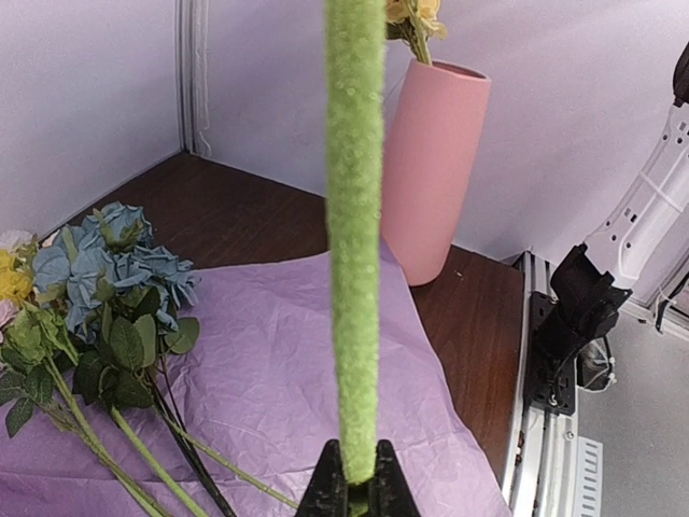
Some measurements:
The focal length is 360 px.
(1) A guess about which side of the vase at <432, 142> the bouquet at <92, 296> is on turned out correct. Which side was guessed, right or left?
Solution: Left
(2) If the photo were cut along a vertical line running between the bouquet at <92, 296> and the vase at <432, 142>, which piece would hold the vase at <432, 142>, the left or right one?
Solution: Right
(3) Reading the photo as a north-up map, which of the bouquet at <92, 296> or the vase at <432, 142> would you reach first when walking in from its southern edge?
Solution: The bouquet
